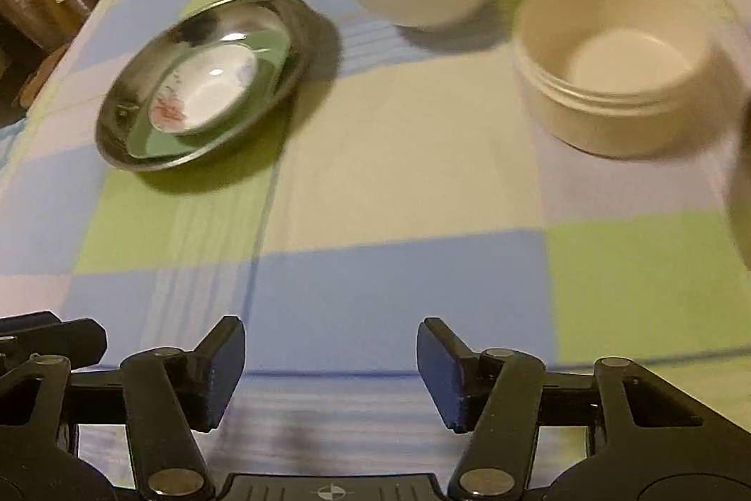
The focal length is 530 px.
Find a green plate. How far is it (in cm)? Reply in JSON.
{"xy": [272, 59], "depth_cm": 43.6}
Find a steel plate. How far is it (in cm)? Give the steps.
Position in the image: (134, 123)
Edge pixels: (101, 155), (312, 9)
Span in pixels = √((312 − 101)² + (155 − 9)²) = 257 px
Actual span ≈ 21.5 cm
Depth = focal length × actual span / span in pixels = 530 × 21.5 / 257 = 44.3 cm
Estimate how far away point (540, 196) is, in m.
0.27
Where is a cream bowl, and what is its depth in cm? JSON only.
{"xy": [613, 67], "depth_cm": 29.8}
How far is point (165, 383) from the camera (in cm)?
8.4
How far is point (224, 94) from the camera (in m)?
0.44
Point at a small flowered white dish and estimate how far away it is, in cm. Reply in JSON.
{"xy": [205, 91], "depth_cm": 45.8}
